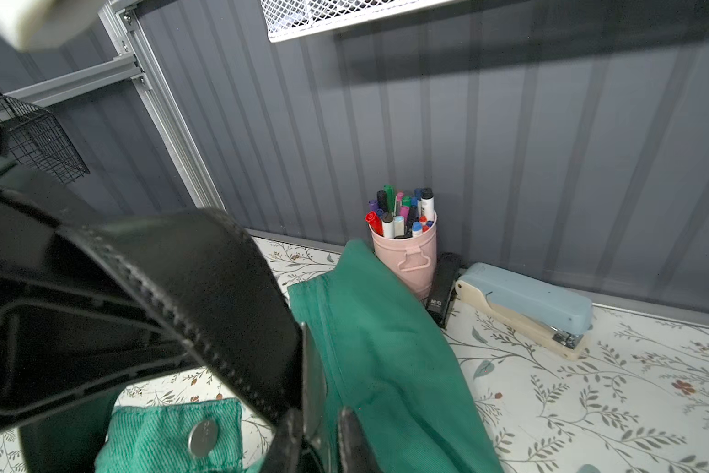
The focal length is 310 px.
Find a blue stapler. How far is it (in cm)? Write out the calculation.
Location: (545, 313)
Endpoints: (514, 329), (538, 280)
Span in pixels = √((538 - 514)² + (329 - 280)²) = 55 px
Physical span ≈ 6.5 cm
Depth = focal length × physical span / span in pixels = 310 × 6.5 / 55 = 36.6 cm
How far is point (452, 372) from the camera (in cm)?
34.6
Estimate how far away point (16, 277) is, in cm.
7.3
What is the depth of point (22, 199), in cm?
8.6
